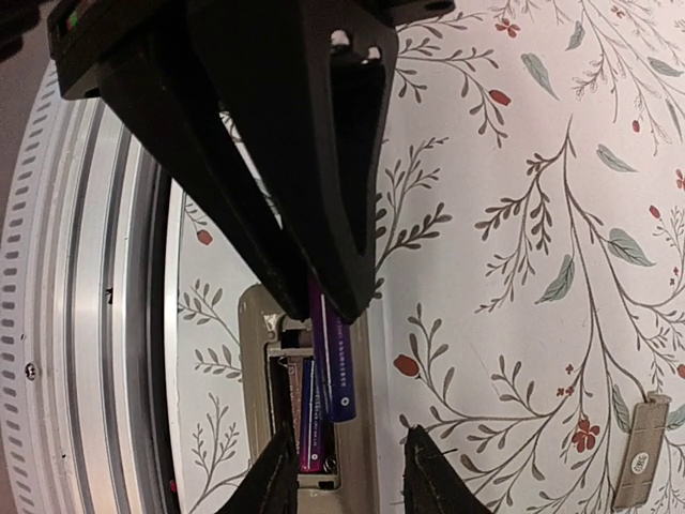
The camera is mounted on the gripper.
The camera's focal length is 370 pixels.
the spot at pixel (154, 408) distance to camera (centimeters) ... 16.0
the spot at pixel (294, 482) z-depth (centimeters) ... 8.9
viewer distance to the spot at pixel (434, 479) (centimeters) ... 6.5
the spot at pixel (387, 349) depth (centimeters) ... 14.1
